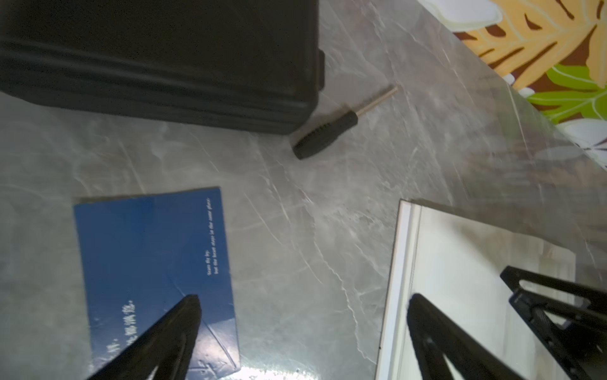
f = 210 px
depth to the black plastic case seen at (207, 62): 12 centimeters.
fingertip plane to the screwdriver seen at (321, 137): 13 centimeters.
L/R offset to the screwdriver seen at (321, 137): 2 centimeters right.
TCP lateral offset to the black plastic case seen at (207, 62): 5 centimeters left.
